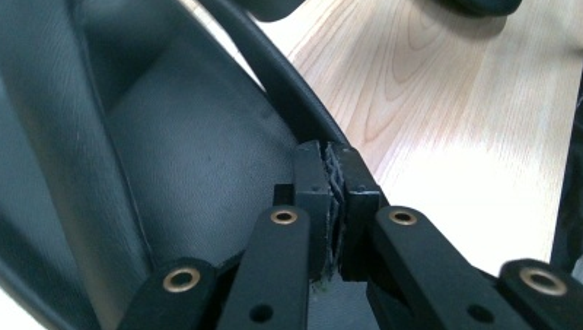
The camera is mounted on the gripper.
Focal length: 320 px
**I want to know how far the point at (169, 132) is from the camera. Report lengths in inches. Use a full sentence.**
Looking through the camera, the point at (169, 132) is about 5.2 in away.

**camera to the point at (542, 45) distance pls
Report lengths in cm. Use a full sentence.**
Seen from the camera, the point at (542, 45) lies at a depth of 23.6 cm.

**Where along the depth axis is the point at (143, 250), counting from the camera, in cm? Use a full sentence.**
The point at (143, 250) is at a depth of 7.3 cm.

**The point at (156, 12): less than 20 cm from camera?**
Yes

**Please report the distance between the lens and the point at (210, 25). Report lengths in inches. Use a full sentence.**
Seen from the camera, the point at (210, 25) lies at a depth of 6.3 in.

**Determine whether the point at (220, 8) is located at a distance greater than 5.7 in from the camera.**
No

